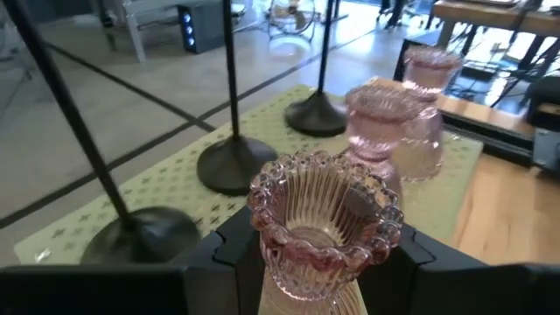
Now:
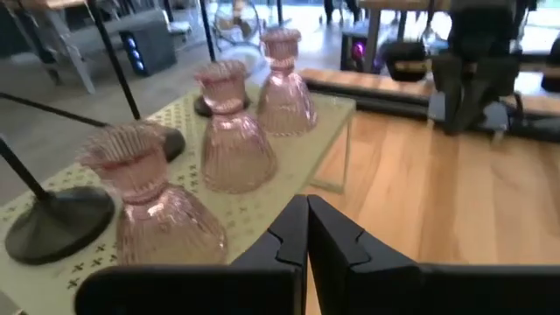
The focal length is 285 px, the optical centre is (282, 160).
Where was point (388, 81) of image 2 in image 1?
[476, 108]
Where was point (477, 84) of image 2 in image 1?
out of view
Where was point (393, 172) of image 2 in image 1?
[489, 225]
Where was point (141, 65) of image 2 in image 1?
[192, 41]
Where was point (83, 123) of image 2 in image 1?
[130, 91]
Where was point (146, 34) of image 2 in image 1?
[202, 11]
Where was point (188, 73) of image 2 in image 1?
[237, 58]
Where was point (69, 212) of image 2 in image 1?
[157, 248]
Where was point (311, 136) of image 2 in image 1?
[439, 185]
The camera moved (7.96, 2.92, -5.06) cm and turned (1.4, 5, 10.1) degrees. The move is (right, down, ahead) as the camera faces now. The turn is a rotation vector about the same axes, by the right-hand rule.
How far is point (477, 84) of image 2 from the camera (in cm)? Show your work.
Same point in image 1: out of view, so can't triangulate
Depth by eye ~ 28.8 cm
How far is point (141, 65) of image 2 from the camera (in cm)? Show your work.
Same point in image 1: (192, 41)
Lens distortion: small
With the camera's turn undone = (192, 41) rotated by (-1.4, -5, -10.1) degrees = (145, 65)
Shift in x = 145 - 141 = 4 px, too small to triangulate
Depth by eye ~ 305.4 cm
